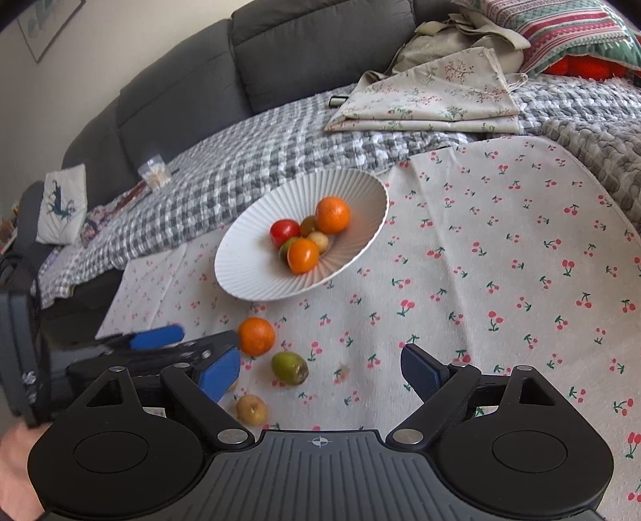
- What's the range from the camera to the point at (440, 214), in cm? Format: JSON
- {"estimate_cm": 30.6}
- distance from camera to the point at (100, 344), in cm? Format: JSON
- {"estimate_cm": 20.5}
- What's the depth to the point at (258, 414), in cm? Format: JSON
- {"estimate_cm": 22.0}
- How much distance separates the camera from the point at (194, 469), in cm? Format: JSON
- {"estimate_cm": 4.4}
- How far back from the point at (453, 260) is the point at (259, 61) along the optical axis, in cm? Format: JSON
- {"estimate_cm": 47.9}
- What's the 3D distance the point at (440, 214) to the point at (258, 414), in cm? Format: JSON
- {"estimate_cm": 27.0}
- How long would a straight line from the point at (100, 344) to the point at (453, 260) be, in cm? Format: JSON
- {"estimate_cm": 33.0}
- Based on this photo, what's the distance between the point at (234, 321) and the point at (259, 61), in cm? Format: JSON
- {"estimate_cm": 83.6}
